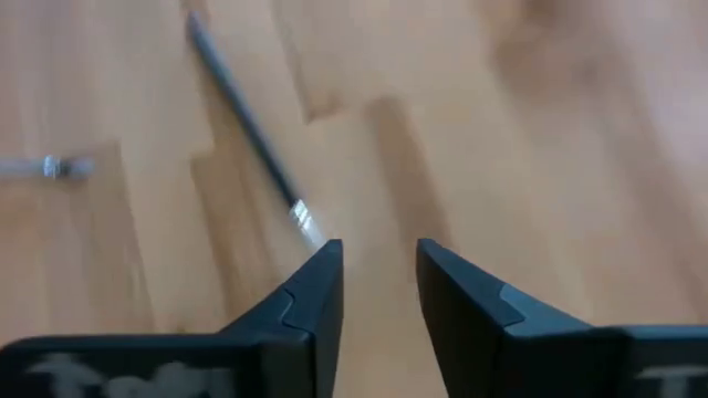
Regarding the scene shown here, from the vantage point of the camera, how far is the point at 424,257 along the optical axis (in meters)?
0.096

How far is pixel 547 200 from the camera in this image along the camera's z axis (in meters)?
0.152

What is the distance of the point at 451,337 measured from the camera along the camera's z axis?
7.9 cm

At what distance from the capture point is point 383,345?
0.480ft

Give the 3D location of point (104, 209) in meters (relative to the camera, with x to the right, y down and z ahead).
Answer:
(-0.112, 0.006, 0.161)

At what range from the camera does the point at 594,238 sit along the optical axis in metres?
0.149

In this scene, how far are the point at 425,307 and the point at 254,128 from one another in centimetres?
10.9

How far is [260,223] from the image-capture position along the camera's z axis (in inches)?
6.17

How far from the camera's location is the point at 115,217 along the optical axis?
0.160m

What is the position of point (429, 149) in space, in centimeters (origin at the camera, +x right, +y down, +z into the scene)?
(3.4, -2.0, 15.8)

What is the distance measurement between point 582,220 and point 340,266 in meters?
0.119

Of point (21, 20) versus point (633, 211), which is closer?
point (633, 211)

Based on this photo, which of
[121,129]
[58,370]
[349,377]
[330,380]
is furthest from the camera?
[121,129]

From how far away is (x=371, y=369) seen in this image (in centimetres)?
14.5

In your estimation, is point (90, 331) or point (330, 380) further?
point (90, 331)

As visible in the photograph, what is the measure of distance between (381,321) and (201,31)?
15.7cm

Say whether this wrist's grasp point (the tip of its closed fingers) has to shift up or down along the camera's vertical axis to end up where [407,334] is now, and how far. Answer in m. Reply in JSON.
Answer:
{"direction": "down", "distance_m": 0.038}

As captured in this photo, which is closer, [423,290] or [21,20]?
[423,290]

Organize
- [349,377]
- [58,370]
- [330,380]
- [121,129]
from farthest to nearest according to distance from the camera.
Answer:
[121,129] → [349,377] → [330,380] → [58,370]

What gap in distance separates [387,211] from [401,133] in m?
0.036

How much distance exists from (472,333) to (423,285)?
0.029 metres

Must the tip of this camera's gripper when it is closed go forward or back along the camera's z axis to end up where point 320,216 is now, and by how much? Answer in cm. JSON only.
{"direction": "forward", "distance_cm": 4.7}

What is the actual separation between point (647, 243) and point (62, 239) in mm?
253

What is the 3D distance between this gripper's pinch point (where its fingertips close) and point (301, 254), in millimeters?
55

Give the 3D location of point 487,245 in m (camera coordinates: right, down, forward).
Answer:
(0.057, 0.021, 0.150)

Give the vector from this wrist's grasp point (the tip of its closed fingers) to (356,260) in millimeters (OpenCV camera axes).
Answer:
(-8, 9, 43)

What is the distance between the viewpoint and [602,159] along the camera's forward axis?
0.504 feet
